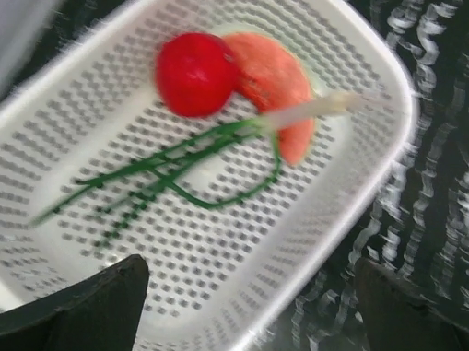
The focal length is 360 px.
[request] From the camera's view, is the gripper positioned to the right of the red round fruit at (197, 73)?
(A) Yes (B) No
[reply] (A)
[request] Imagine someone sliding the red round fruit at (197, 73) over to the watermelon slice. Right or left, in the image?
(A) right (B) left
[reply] (A)
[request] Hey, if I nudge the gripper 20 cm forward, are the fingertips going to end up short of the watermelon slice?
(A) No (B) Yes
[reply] (B)
